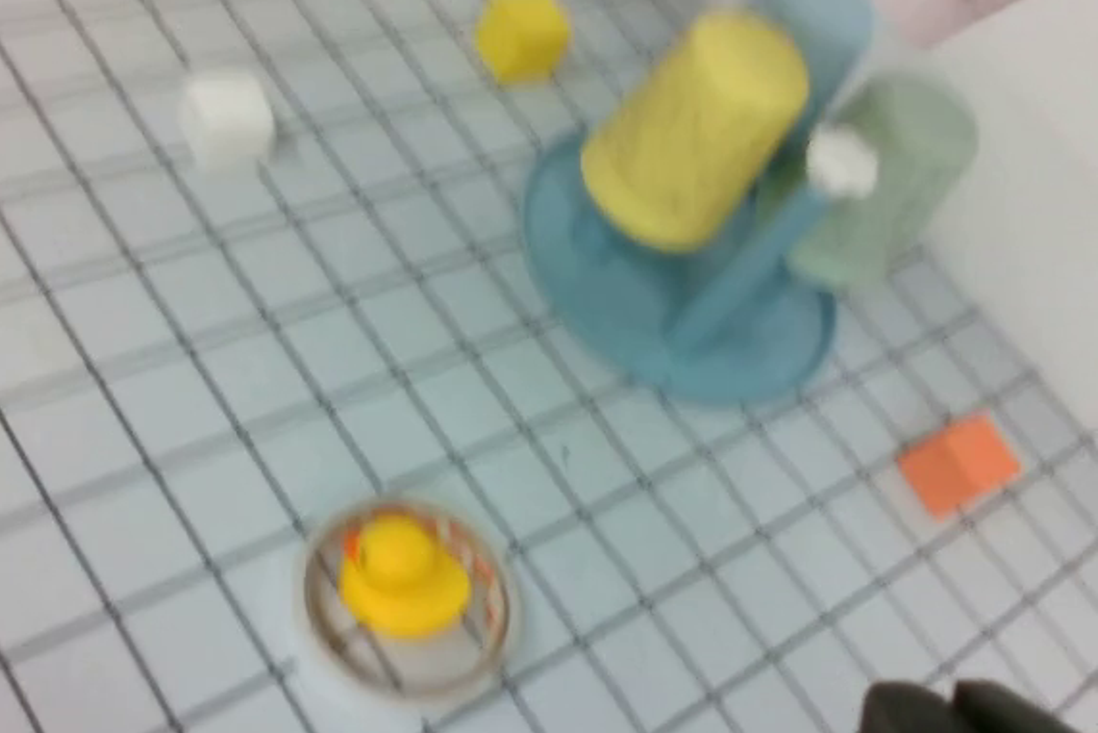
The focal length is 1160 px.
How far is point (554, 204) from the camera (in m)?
0.61
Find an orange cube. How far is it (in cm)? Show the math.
Position in the image: (964, 460)
Edge pixels: (940, 433), (978, 498)
Span in the image = √((978 − 940)² + (498 − 433)²) = 75 px
Actual span ≈ 3.7 cm
Distance from the camera = focal length × actual span ÷ span in the image = 1160 × 3.7 ÷ 75 = 57.2 cm
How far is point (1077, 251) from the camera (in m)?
0.65
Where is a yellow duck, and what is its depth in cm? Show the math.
Position in the image: (402, 585)
Edge pixels: (352, 535), (446, 629)
Span in the image = √((446 − 352)² + (629 − 535)²) = 133 px
Actual span ≈ 5.1 cm
Distance from the camera = focal length × actual span ÷ span in the image = 1160 × 5.1 ÷ 133 = 44.5 cm
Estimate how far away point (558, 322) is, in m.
0.57
